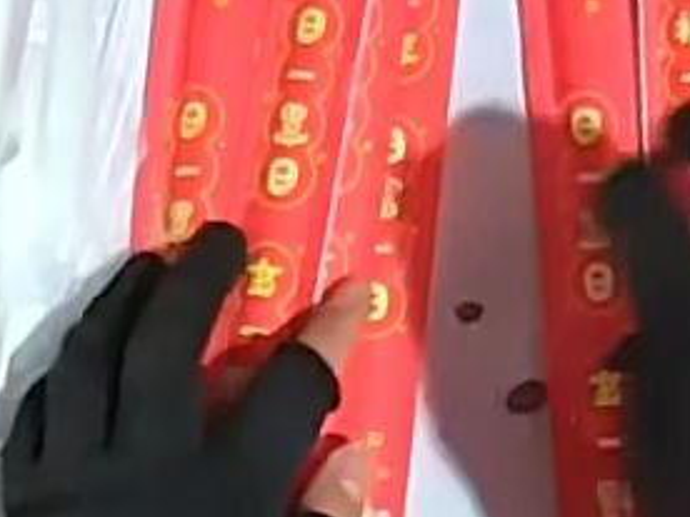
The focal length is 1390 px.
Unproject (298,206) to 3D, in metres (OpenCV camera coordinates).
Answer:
(-0.014, -0.016, 0.429)

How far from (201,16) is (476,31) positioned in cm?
8.9

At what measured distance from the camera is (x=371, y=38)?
44.1cm

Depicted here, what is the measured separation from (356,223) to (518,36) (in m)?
0.082

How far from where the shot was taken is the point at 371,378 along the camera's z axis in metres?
0.417

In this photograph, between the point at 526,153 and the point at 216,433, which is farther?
the point at 526,153

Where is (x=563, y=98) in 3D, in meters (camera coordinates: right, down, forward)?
(0.070, -0.051, 0.439)

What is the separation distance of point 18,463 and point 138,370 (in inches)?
1.76

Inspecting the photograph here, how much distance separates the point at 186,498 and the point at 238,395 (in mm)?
32

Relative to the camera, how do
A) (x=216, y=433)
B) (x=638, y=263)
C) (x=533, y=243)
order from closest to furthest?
(x=638, y=263) < (x=216, y=433) < (x=533, y=243)

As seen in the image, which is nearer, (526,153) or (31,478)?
(31,478)

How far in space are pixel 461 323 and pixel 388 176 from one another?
0.168 ft

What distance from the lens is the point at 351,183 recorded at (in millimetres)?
431

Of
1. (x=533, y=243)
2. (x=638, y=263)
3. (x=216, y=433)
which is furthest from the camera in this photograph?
(x=533, y=243)

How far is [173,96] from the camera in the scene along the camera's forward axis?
1.473 ft

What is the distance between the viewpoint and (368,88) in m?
0.438

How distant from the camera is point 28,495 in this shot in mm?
393

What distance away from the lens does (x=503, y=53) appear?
1.460 feet

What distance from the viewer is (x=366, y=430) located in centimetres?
41.3

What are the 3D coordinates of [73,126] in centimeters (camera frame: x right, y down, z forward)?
(-8.4, -4.1, 43.8)

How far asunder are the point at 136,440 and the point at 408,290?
0.310 feet

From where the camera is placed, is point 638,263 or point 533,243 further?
point 533,243

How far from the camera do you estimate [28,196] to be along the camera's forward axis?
43.3 cm
